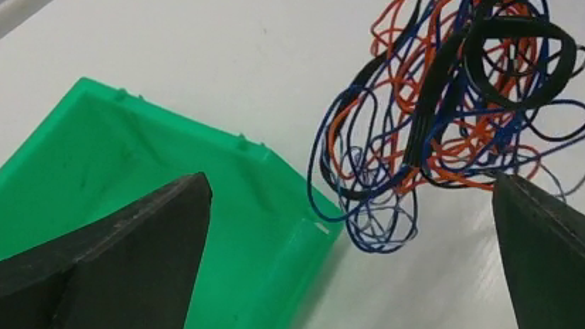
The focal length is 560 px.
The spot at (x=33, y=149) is 7.7 centimeters above the table.
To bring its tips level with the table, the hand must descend 20.0 centimeters.
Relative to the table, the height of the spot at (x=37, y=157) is 7.3 centimeters.
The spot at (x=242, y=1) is 0.0 centimeters above the table.
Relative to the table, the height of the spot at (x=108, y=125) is 4.8 centimeters.
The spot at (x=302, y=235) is 4.1 centimeters above the table.
